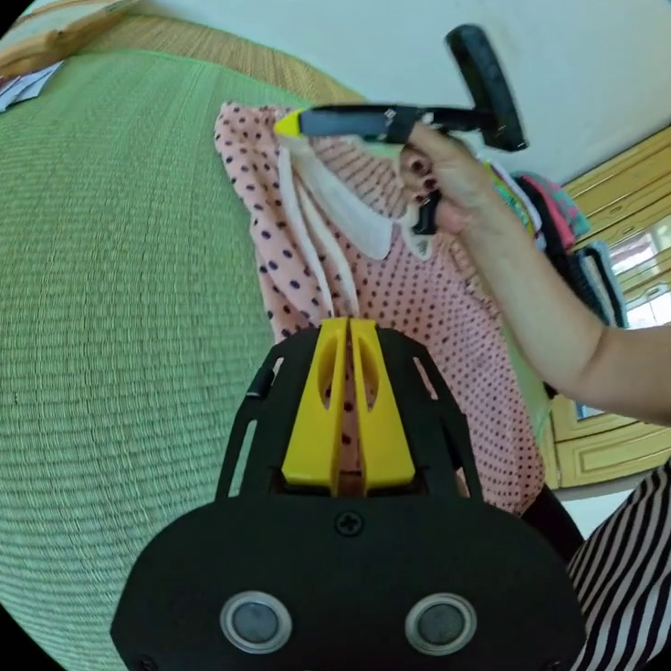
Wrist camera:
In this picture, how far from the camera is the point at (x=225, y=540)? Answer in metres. 0.044 m
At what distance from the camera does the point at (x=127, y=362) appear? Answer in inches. 4.9 in
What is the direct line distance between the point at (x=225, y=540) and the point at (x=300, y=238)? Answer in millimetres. 219 mm
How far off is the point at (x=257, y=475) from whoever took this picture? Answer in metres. 0.062 m
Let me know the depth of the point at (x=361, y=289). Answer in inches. 10.5 in
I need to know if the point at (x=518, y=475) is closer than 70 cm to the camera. Yes
